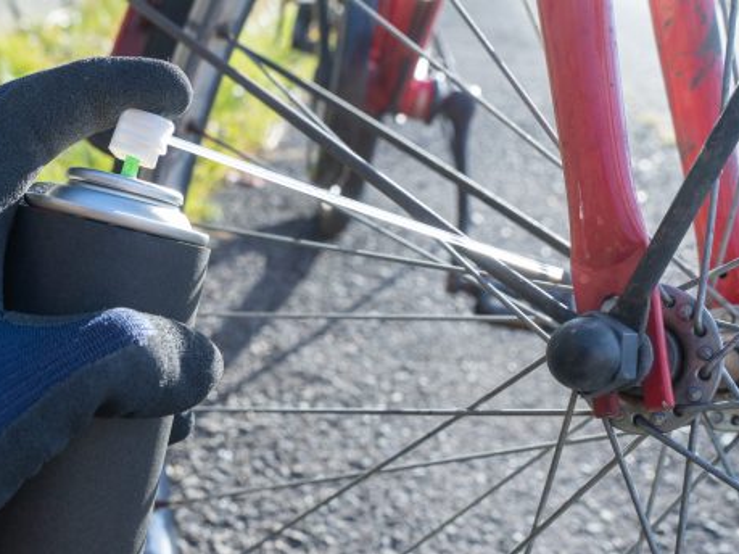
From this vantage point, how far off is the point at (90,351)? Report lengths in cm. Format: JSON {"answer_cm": 47.4}
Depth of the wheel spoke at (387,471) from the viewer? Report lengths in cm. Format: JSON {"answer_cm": 69.8}
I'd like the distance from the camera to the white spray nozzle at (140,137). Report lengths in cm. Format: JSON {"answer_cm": 50.3}
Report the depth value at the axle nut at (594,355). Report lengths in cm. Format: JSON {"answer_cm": 52.8}
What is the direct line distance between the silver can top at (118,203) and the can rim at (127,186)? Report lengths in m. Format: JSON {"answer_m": 0.007}
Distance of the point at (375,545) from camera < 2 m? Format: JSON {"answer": true}
